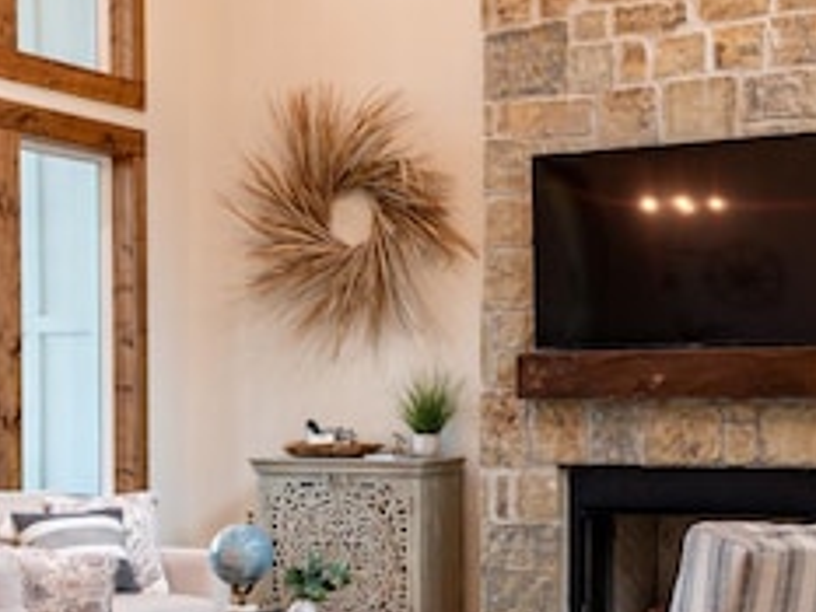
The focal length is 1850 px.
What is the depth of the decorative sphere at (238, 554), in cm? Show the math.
Edge pixels: (240, 523), (240, 595)
Real size ≈ 20.8 cm
Size in pixels = 595 - 523 = 72 px
Distance = focal length * real size / size in pixels = 1850 * 20.8 / 72 = 534.4 cm
